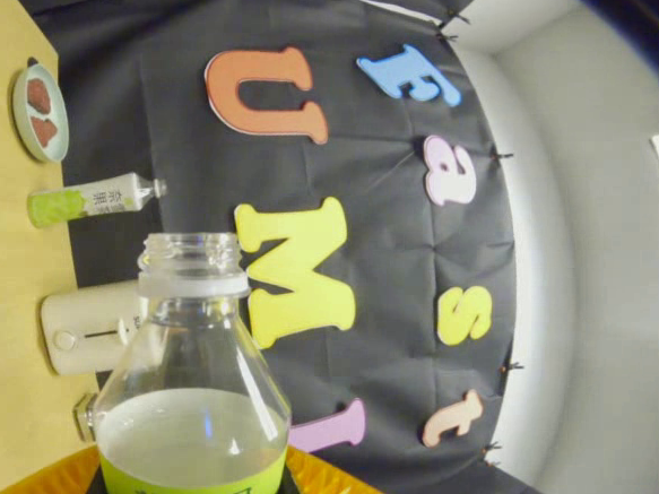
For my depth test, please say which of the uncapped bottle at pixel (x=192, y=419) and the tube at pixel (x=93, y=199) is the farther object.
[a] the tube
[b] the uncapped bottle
a
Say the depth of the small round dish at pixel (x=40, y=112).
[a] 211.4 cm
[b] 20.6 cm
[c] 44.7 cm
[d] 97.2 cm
c
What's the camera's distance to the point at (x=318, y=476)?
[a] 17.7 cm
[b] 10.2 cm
b
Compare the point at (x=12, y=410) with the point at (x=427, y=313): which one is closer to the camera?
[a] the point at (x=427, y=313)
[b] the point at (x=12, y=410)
b
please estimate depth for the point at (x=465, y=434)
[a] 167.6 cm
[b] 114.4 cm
b
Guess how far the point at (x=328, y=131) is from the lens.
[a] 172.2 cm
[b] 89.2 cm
b
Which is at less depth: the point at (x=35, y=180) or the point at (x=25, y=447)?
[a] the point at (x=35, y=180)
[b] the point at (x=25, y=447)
b
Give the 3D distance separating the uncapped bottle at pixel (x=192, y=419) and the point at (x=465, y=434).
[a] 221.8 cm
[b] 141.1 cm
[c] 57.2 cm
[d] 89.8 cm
b
